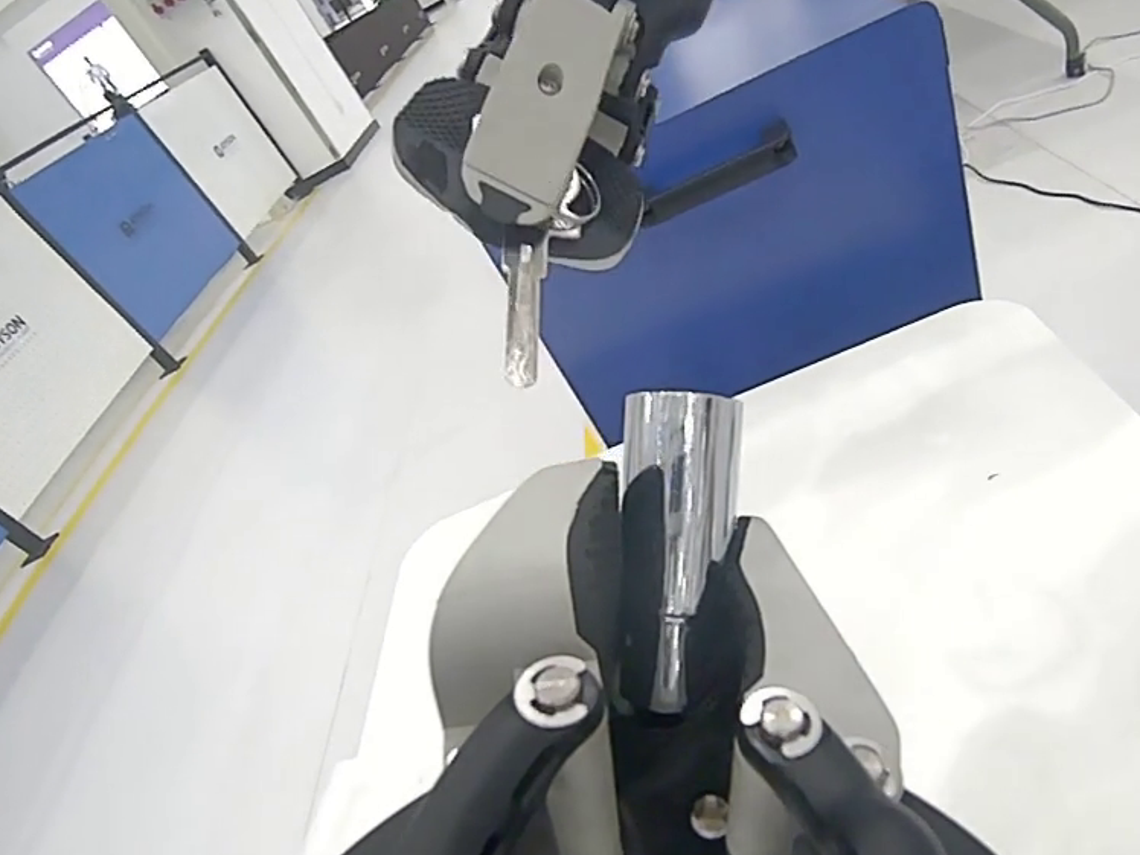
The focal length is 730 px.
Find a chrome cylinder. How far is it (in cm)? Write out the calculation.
Pixel: (682, 438)
Opposite edges: (673, 712), (683, 393)
Apparent size = √((683 − 673)² + (712 − 393)²) = 319 px
Physical size ≈ 5.2 cm
Depth = focal length × physical size ÷ apparent size = 730 × 5.2 ÷ 319 = 11.9 cm
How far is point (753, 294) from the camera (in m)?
0.664
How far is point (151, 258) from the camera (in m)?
4.046
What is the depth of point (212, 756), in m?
1.590
